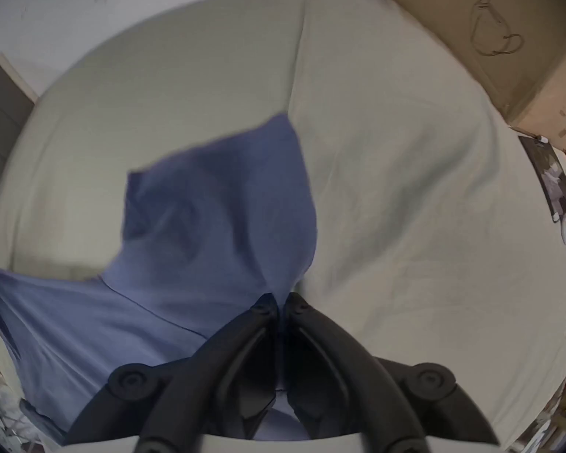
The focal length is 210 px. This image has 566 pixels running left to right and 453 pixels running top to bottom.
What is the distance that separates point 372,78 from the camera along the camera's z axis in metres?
0.203

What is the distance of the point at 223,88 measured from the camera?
20.3 centimetres

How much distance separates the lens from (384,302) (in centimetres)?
14.7

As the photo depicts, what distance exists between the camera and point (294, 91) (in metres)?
0.197

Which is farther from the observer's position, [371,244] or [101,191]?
[101,191]

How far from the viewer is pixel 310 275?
0.504 ft

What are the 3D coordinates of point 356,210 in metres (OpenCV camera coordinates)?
(0.060, -0.013, 0.164)

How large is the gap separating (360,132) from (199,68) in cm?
23.4

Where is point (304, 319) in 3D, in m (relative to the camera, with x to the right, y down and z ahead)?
(0.009, 0.040, 0.083)

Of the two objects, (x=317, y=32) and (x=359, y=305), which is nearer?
(x=359, y=305)

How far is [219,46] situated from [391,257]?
36.4 centimetres

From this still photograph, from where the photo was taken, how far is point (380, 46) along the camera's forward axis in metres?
0.226

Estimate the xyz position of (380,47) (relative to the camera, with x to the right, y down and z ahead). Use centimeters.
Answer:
(15.8, -27.9, 22.5)

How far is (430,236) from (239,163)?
182mm

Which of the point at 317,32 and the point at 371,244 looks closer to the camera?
the point at 371,244

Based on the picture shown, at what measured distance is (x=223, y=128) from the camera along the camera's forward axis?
18.8 cm

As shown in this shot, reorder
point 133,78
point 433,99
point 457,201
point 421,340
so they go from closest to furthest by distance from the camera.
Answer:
point 421,340
point 457,201
point 433,99
point 133,78

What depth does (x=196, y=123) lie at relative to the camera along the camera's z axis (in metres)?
0.192

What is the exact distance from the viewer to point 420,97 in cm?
19.5

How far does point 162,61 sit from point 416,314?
47.6 cm

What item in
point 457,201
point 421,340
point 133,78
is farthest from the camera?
point 133,78

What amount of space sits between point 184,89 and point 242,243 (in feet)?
0.705

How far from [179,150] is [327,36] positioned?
287 millimetres
